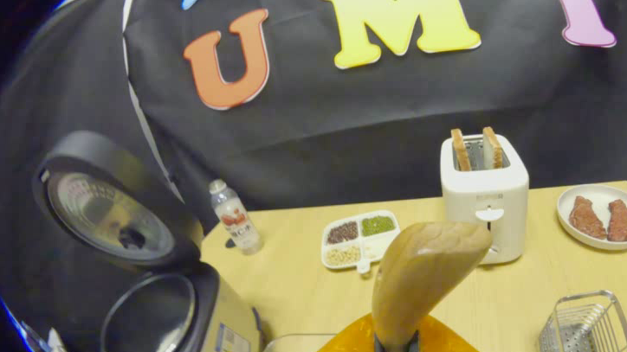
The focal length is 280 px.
Give me the range from the camera to the wooden spoon at column 425, row 277. Use m.
0.073 m
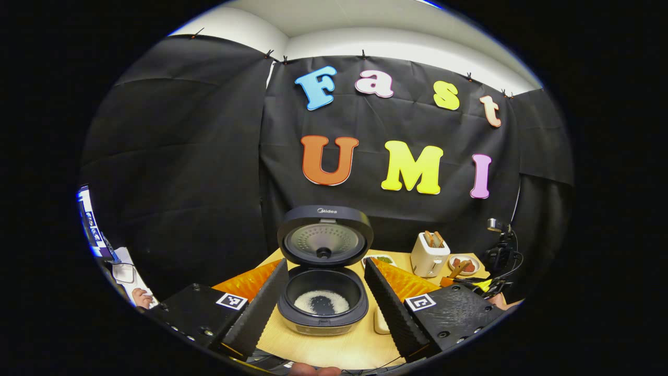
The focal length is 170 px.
Give me the range from the camera to the rice cooker at column 323, row 303. Use m.
0.377 m
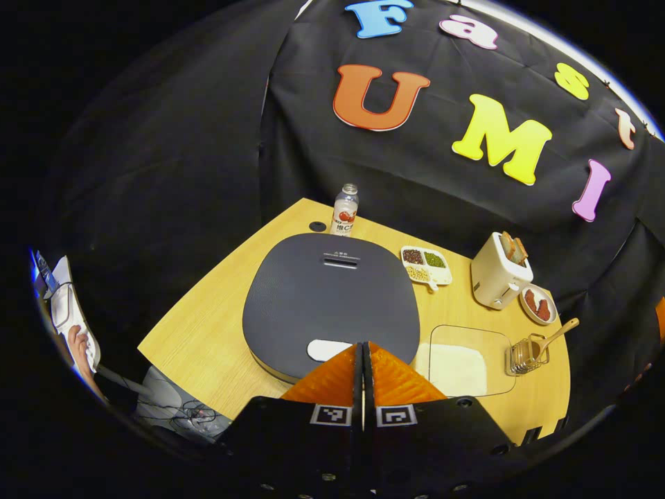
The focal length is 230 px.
Give me the range from the camera to the bottle at column 345, row 210. Use m.
0.544 m
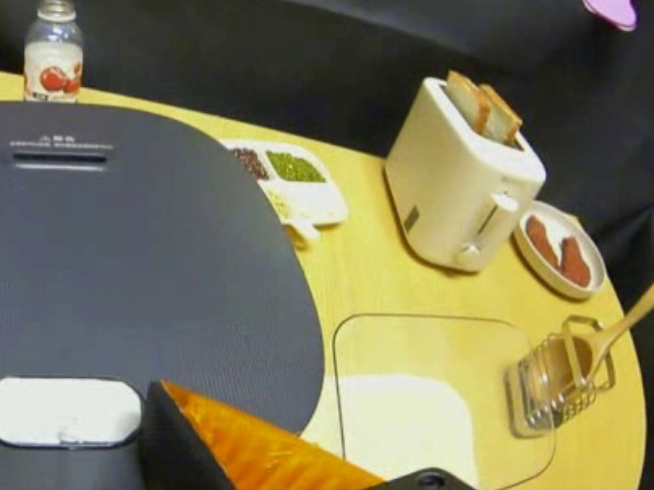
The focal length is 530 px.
Give me the range from the camera to the spot at pixel column 376, row 204. Use m.
0.638 m
